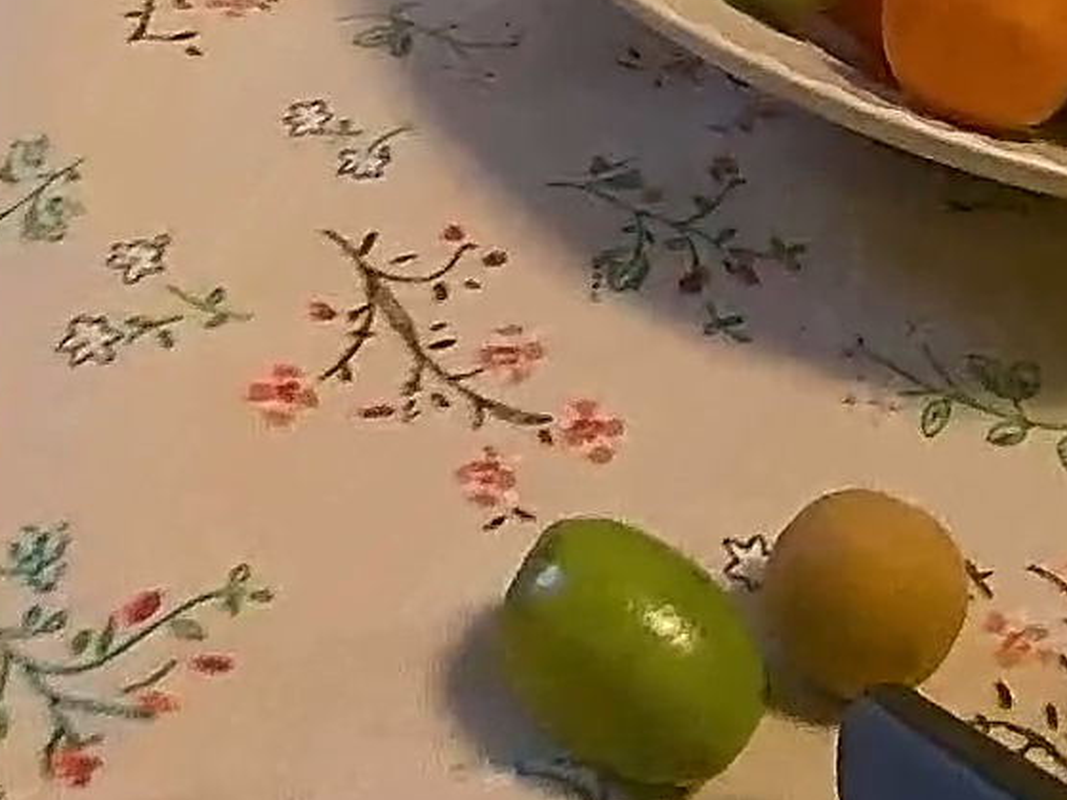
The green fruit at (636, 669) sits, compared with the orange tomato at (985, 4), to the left in the photo.
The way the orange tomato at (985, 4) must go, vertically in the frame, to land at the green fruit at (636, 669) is down.
